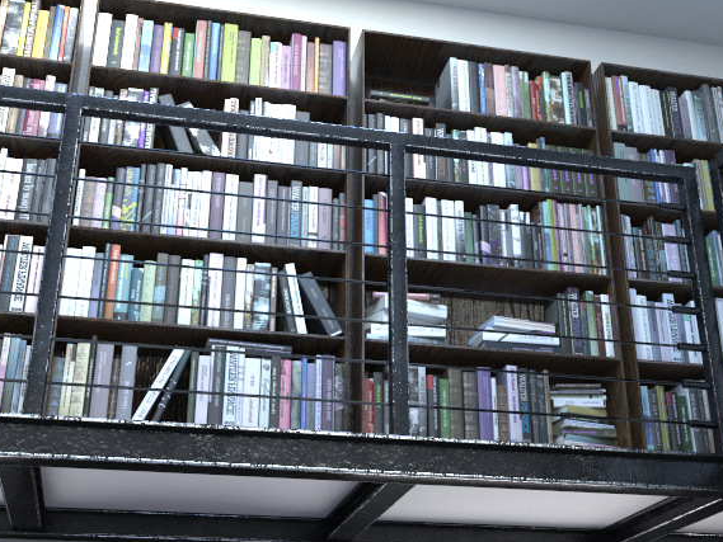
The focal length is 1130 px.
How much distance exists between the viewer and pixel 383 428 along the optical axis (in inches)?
132

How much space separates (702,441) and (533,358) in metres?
0.59

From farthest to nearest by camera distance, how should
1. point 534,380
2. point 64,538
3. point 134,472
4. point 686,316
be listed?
point 686,316
point 534,380
point 64,538
point 134,472

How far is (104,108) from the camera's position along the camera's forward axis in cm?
282

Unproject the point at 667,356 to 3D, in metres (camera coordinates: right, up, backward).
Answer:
(1.00, -0.28, -3.67)

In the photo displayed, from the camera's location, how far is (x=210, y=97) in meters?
3.76

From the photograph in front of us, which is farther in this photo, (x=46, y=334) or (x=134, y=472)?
(x=134, y=472)

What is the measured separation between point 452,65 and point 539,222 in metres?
0.65

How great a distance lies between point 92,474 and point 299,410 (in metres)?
0.67

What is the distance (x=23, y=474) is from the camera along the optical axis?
8.61ft

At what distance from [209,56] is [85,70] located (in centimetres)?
49

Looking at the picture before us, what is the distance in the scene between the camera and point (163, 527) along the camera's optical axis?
10.9 feet

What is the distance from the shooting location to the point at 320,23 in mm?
3864

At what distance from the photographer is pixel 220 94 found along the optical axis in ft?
12.3

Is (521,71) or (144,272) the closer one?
(144,272)

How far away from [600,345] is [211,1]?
74.4 inches

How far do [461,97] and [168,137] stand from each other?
103 cm

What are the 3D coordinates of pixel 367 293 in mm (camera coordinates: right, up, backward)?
(22, -76, -3810)

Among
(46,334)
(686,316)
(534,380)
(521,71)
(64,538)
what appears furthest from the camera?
(521,71)

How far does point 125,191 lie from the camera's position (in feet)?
11.4

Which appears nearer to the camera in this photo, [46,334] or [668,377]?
[46,334]

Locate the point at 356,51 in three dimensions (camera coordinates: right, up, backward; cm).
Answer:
(-2, 78, -397)

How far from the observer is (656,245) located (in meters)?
3.84
